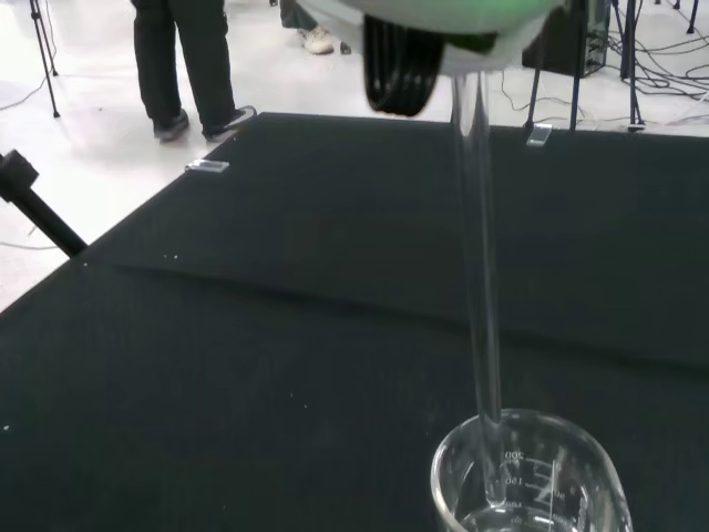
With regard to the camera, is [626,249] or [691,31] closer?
[626,249]

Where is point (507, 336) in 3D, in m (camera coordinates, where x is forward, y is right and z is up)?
(0.458, 0.101, -0.047)

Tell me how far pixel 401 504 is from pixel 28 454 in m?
0.23

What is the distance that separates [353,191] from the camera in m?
0.65

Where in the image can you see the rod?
(479, 288)

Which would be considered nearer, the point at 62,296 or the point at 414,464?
the point at 414,464

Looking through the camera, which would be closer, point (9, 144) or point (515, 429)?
point (515, 429)

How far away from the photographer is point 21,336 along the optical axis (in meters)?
0.52

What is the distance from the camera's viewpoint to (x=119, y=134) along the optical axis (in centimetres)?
277.7

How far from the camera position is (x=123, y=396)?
45.2cm

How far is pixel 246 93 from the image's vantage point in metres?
3.01

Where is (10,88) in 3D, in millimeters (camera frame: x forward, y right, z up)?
(3404, -1729, 893)

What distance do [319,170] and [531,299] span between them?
29.5 centimetres

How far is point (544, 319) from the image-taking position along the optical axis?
18.41 inches

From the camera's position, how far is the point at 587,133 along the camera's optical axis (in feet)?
2.29

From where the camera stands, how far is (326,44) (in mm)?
3401

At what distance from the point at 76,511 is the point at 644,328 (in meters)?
0.36

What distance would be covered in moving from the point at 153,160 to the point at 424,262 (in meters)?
2.19
